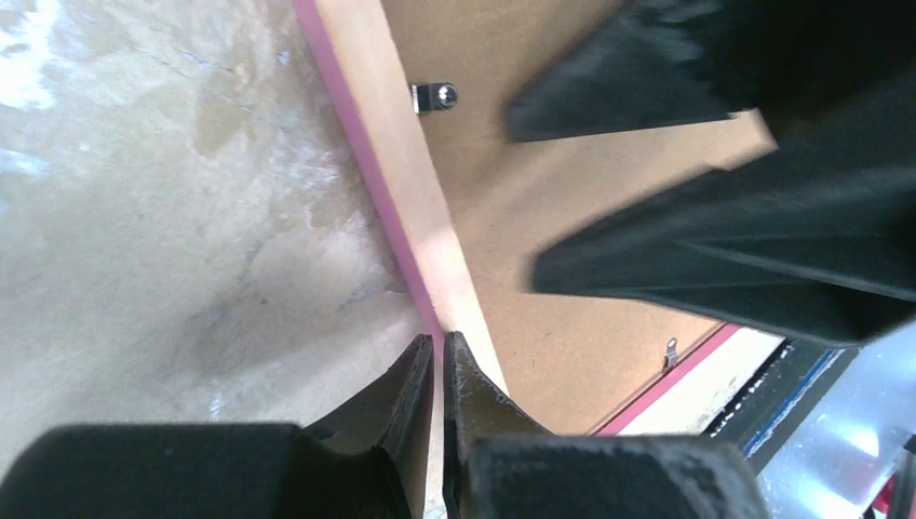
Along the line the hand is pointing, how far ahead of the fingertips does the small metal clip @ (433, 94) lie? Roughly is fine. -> 5cm.
